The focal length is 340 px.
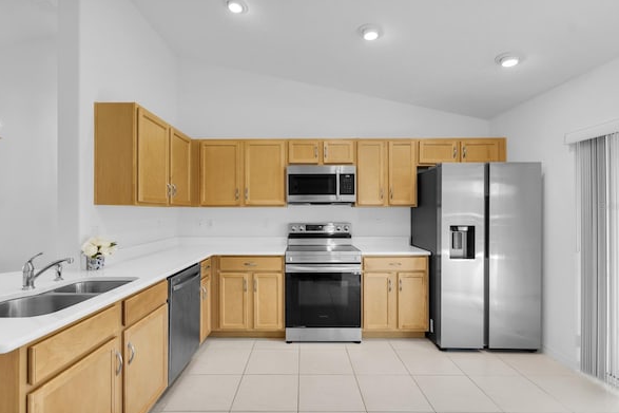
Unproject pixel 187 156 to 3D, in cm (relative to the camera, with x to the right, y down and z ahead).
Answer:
(-129, -52, 352)

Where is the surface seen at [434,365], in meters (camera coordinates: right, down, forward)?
(1.10, 1.40, 3.01)

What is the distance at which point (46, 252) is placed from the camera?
3.03 metres

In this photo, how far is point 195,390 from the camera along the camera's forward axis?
253 cm

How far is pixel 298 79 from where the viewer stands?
4.11 meters

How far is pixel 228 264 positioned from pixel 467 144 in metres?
2.99

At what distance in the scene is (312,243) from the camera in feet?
13.4

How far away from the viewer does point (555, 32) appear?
240 cm

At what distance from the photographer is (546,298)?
326cm

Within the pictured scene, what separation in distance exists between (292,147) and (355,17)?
61.6 inches

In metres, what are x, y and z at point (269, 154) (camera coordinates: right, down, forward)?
(-0.46, -0.59, 3.86)

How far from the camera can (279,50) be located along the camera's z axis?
343 cm

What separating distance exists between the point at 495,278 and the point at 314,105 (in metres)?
2.75

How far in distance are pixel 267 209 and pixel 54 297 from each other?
2.57 meters

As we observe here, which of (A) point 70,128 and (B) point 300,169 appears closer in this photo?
(A) point 70,128

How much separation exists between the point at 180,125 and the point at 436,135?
3166 millimetres

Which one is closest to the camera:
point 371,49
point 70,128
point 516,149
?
point 70,128

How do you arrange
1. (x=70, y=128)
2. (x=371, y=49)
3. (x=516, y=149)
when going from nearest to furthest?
(x=70, y=128) < (x=371, y=49) < (x=516, y=149)

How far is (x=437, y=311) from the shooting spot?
339cm

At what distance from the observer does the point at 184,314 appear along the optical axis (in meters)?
2.65

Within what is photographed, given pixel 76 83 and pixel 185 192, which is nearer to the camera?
pixel 76 83

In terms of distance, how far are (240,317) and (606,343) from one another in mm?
3138

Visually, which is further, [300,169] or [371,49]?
[300,169]
